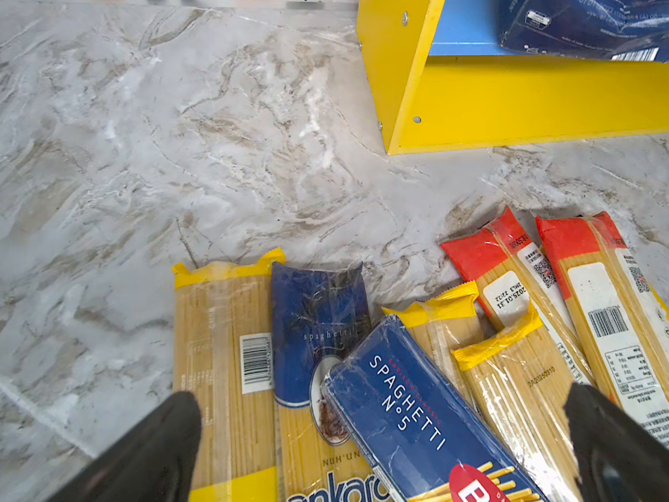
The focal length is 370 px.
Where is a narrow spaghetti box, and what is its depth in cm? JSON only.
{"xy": [438, 457], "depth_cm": 24.1}
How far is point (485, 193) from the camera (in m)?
0.421
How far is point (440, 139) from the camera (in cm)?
43.0
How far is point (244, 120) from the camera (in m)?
0.408
